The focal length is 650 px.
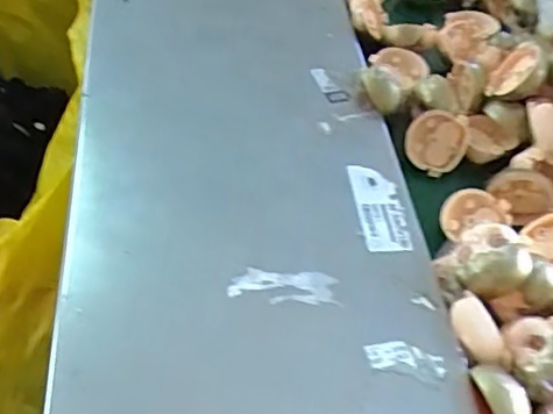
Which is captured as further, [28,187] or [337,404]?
[28,187]

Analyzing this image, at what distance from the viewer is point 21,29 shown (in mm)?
946

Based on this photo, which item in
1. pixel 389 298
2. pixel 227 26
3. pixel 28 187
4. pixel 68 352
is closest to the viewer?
pixel 68 352

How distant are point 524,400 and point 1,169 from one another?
677 mm

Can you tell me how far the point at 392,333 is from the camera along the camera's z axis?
400mm

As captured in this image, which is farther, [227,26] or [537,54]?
[227,26]

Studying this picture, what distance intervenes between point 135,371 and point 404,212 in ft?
0.71

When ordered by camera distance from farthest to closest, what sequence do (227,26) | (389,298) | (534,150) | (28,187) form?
(28,187) > (227,26) > (534,150) > (389,298)

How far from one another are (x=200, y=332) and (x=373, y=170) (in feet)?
0.61

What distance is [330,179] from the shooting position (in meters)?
0.48

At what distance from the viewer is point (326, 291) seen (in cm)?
41.6

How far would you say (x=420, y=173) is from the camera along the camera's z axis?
1.692 ft

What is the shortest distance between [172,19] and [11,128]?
0.37 m

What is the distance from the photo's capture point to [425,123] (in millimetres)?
520

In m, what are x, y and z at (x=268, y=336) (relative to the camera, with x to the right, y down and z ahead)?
(-0.005, 0.077, 0.392)

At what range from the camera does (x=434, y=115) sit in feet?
1.70

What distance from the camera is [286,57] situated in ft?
1.90

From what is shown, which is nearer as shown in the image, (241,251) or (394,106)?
(241,251)

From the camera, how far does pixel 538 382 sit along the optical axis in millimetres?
384

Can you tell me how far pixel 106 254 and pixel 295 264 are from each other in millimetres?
122

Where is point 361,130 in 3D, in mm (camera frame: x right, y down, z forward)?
(69, -62, 527)

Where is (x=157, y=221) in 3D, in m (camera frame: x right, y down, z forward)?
(-0.082, 0.010, 0.451)

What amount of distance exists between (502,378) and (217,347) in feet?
0.54
